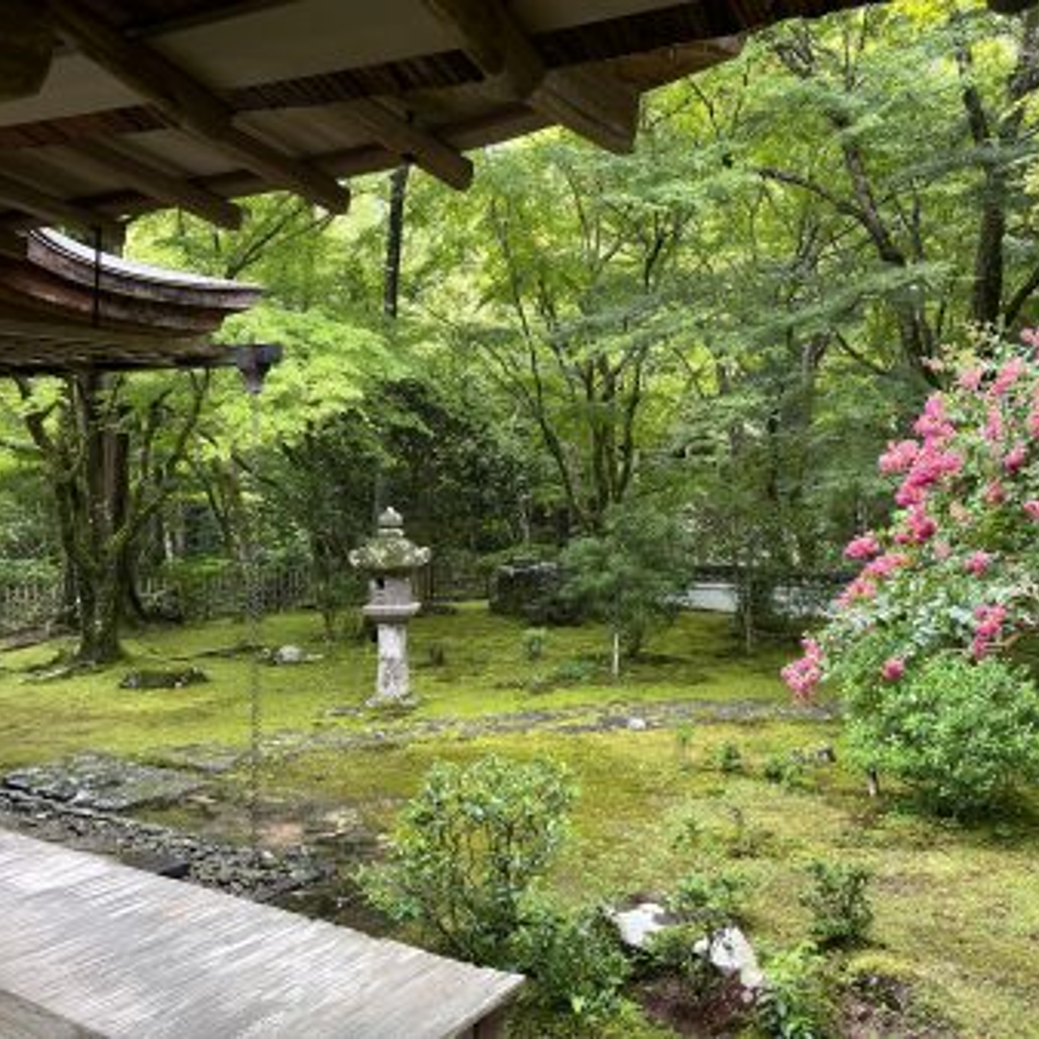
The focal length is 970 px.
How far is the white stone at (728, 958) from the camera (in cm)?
464.8
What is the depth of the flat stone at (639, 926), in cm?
493.0
